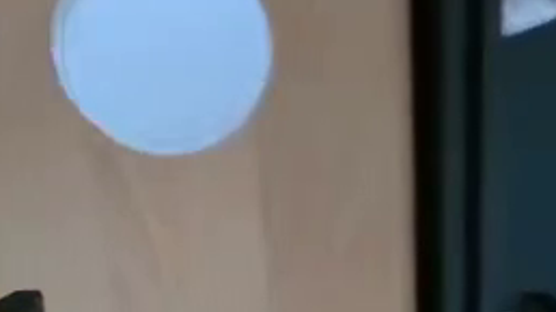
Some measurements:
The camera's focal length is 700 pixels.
**Please report how much more distance separates the camera from point (272,82) than from point (104,46).**
8.7 centimeters

**Please report the distance between the lens and point (373,149).**
21.5 centimeters

**How far back from the lens is point (113,229)?**
19.4 centimeters

